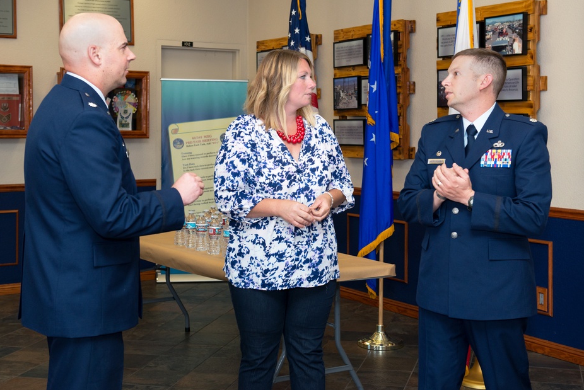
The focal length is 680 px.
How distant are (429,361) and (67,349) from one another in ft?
4.28

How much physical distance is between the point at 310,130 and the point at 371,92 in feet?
7.24

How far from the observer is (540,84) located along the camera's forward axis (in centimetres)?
432

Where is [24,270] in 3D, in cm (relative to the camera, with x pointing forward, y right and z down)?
(211, -83, 23)

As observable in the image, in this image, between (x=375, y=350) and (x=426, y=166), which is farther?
(x=375, y=350)

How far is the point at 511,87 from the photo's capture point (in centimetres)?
443

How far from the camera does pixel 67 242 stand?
200 centimetres

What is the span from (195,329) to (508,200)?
324 centimetres

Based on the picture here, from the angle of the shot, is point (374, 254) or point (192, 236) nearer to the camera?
point (192, 236)

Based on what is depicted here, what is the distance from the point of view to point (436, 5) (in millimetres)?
5102

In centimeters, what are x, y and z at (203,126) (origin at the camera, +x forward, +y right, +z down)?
(653, -85, -66)

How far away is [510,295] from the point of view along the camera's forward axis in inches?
93.3

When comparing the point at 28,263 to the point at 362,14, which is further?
the point at 362,14

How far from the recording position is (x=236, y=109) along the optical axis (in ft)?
22.2

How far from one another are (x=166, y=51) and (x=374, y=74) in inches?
122

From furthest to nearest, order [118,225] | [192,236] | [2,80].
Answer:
[2,80] → [192,236] → [118,225]

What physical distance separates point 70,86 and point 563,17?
3283 mm

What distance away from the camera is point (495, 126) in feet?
8.04

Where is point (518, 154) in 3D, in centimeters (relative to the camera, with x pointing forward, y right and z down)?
(237, 79, -14)

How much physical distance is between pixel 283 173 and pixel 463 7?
216 cm

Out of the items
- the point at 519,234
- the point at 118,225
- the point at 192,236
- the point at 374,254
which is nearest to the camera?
the point at 118,225

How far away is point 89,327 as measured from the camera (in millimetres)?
2016

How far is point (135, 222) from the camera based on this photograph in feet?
6.53
